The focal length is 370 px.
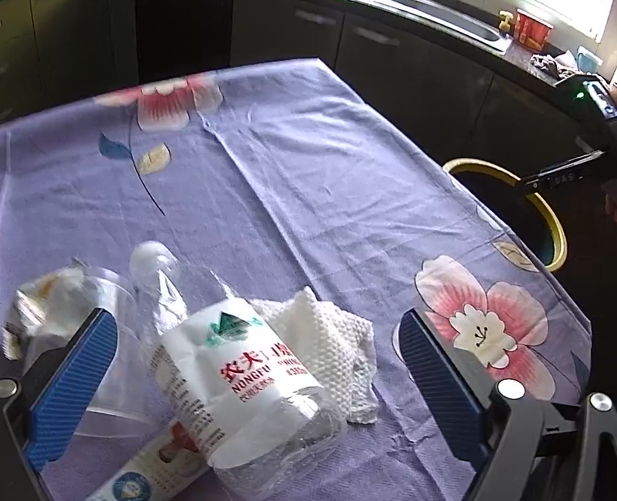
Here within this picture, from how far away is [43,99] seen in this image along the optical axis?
4.218ft

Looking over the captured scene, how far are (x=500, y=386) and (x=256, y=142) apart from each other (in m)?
0.35

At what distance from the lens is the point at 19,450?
4.5 centimetres

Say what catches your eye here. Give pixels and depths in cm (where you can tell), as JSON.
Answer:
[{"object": "clear plastic cup", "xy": [123, 382]}, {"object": "crushed clear water bottle", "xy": [237, 378]}, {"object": "sink", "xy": [439, 10], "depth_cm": 95.3}, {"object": "table", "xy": [260, 158], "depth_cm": 36.4}, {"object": "bin", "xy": [552, 230], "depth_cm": 48.1}, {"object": "white tube", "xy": [135, 485], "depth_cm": 14.0}]

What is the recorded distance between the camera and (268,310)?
240mm

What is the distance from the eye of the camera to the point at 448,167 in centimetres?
50.7

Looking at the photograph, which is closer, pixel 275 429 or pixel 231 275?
pixel 275 429

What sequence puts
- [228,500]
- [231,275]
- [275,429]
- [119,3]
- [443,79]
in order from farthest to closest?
[119,3], [443,79], [231,275], [228,500], [275,429]

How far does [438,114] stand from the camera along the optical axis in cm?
81.2

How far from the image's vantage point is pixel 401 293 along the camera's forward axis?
0.28 metres

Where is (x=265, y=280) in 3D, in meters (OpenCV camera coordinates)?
(-0.031, 0.022, 0.269)

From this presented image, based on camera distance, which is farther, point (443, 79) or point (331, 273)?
point (443, 79)

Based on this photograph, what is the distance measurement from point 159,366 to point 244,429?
0.186 feet

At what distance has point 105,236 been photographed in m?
0.26

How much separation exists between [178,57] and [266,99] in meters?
1.05

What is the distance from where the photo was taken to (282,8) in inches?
33.83

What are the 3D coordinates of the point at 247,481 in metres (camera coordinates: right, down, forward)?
(-0.022, 0.102, 0.136)

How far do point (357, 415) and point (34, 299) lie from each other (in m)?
0.22
